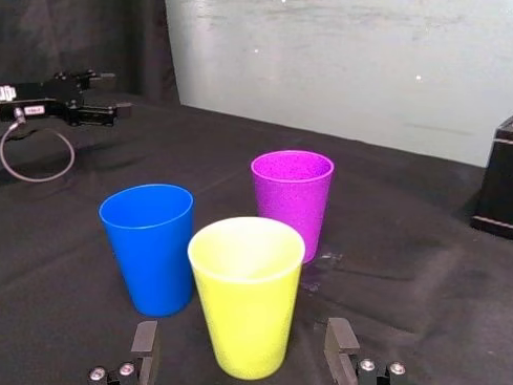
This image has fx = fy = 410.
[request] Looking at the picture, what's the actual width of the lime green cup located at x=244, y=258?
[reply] 54 millimeters
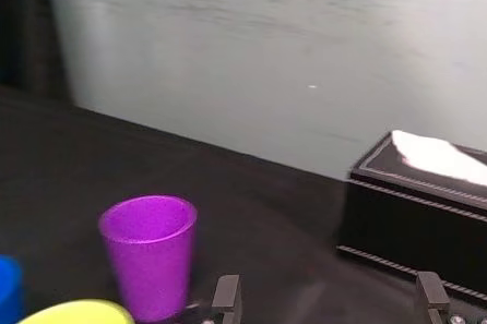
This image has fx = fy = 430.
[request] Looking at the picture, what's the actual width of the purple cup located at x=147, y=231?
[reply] 57 millimeters
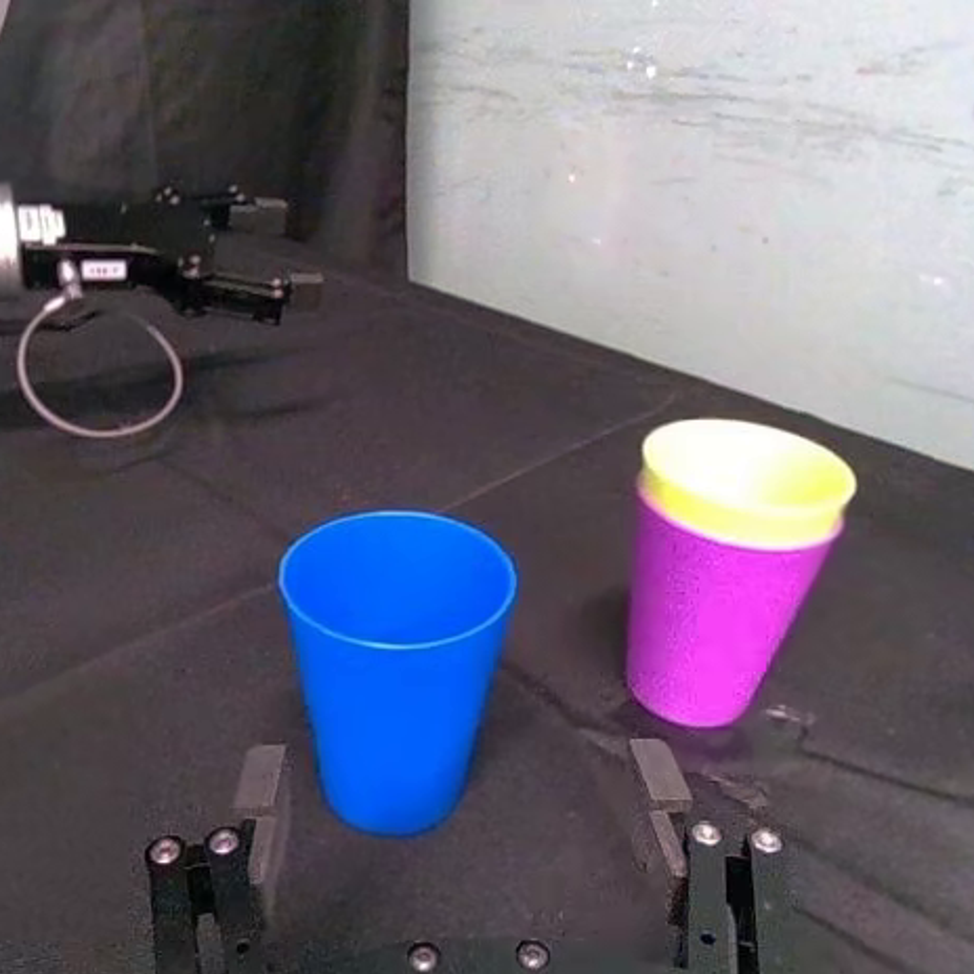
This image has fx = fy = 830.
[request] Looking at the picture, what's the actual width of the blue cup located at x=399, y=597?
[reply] 50 millimeters
